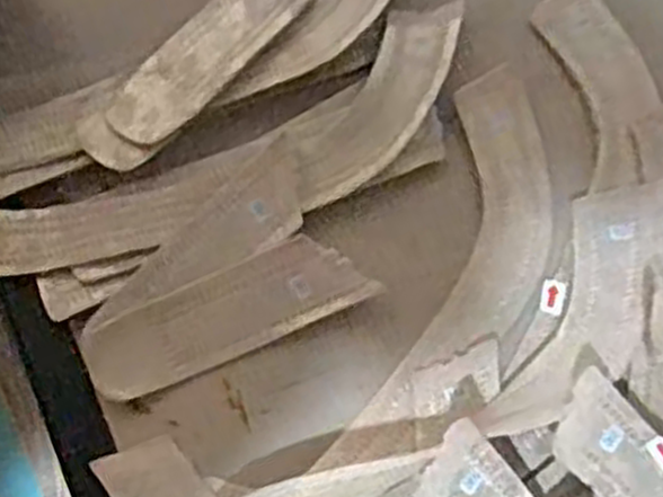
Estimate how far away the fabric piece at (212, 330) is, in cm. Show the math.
Edge pixels: (90, 376), (350, 261)
Physical span ≈ 9.4 cm
Span in pixels = √((350 − 90)² + (376 − 261)²) = 284 px
Focal length ≈ 890 px
Distance = focal length × physical span ÷ span in pixels = 890 × 9.4 ÷ 284 = 29.5 cm
